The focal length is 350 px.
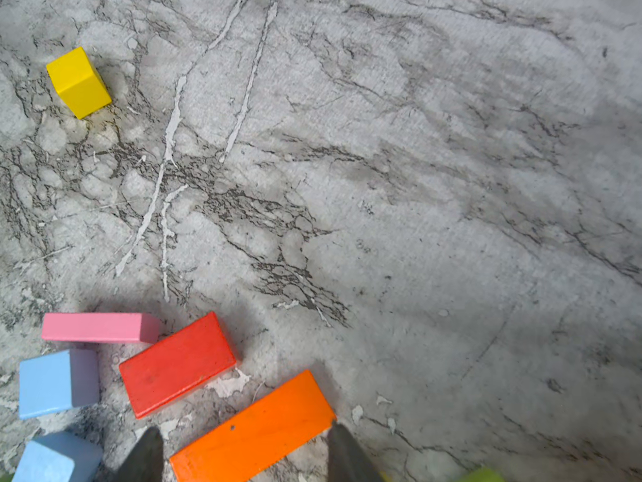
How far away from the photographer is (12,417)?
0.178 meters

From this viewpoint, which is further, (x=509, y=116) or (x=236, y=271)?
(x=509, y=116)

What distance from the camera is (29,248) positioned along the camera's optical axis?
212 millimetres

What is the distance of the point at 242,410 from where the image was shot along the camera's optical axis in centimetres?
19.7

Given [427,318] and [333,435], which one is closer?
[333,435]

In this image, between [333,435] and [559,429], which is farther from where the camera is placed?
[559,429]

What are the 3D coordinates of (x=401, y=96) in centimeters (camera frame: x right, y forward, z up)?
(5.6, 27.9, 9.9)

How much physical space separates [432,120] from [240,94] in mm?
144

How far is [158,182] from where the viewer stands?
0.239 meters

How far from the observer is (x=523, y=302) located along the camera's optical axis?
237mm

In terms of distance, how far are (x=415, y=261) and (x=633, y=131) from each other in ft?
0.556

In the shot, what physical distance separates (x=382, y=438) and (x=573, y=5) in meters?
0.331

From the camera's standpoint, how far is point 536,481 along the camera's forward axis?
20.6 cm

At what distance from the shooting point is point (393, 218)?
0.247m

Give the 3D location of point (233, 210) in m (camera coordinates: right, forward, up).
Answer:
(-0.063, 0.238, 0.020)

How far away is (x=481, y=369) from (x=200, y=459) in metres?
0.165

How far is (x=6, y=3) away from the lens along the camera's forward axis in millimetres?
282

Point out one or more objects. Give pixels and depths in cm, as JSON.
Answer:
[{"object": "orange brick", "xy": [251, 442], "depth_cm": 17.9}]
